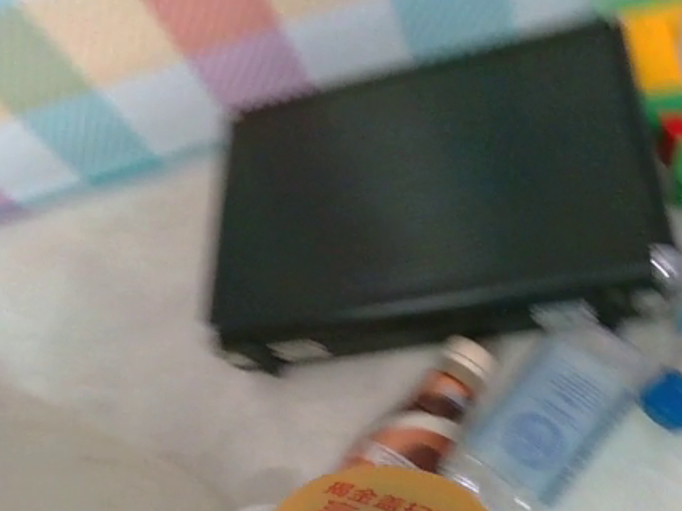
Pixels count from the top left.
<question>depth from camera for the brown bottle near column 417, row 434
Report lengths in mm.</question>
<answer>360 mm.</answer>
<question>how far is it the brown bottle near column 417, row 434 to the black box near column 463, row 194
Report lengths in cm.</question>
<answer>15.3 cm.</answer>
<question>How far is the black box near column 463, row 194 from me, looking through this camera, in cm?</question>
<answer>39.4 cm.</answer>
